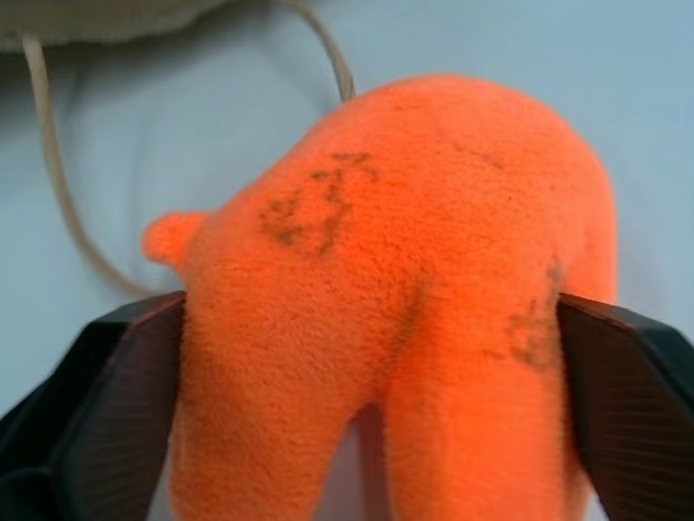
Which of the two, the spot at pixel <307, 181> or the spot at pixel <98, 347>, is further from the camera?
=> spot at pixel <307, 181>
what is distance of the bright orange lumpy plush toy at <393, 345> to the camera
Use millimetres. Just the number.
=> 82
What's the distance to the spot at pixel <160, 369> from the camera position, in millimetres? Just the number.
=> 79
